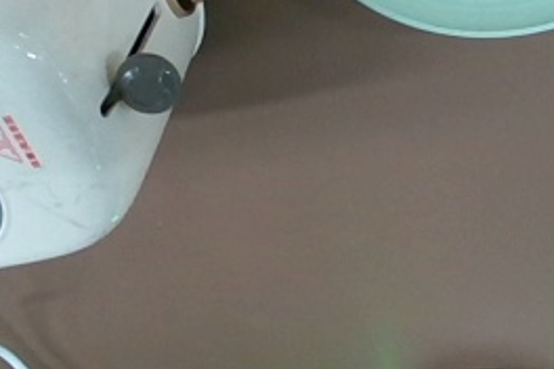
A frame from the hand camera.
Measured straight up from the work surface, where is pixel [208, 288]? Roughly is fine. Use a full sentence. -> Relative to the work surface, the height of pixel [208, 288] is 0.00 m.
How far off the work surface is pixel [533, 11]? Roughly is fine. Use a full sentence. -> Measured up from the work surface, pixel [533, 11] is at 0.02 m.
